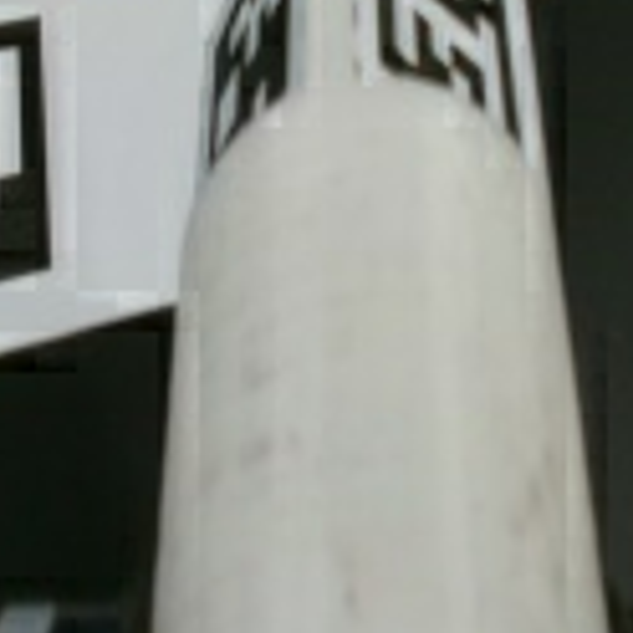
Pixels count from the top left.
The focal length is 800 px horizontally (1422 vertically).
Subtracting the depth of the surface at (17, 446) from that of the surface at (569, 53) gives 5 centimeters.
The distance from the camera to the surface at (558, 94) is 22 centimeters.
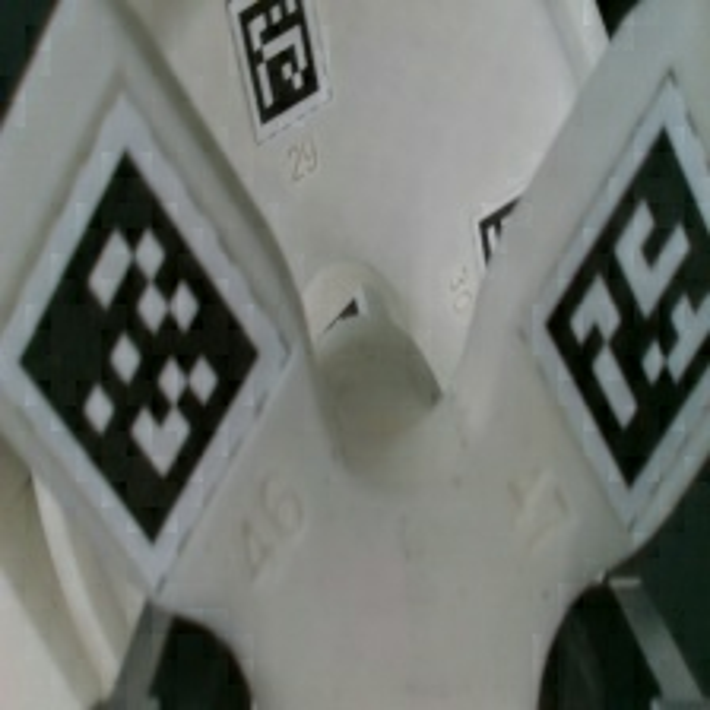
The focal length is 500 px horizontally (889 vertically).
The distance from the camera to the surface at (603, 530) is 7 centimeters.
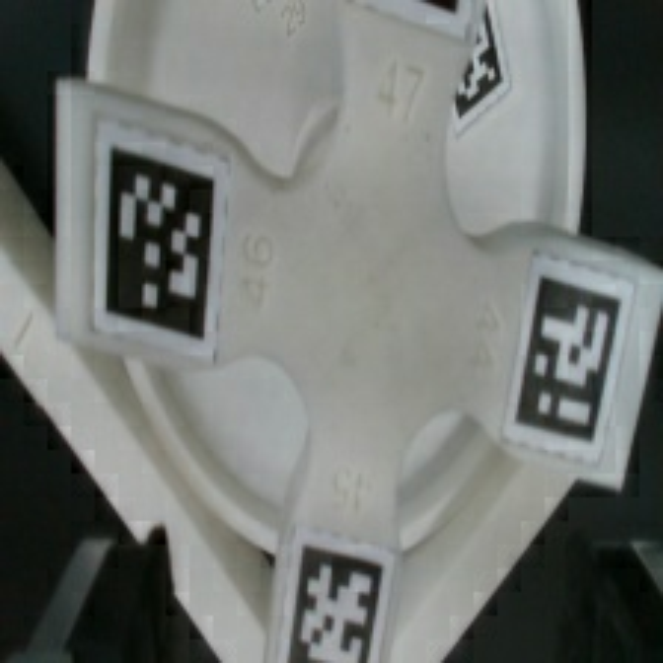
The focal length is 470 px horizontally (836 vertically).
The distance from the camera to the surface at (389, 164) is 10 centimeters.
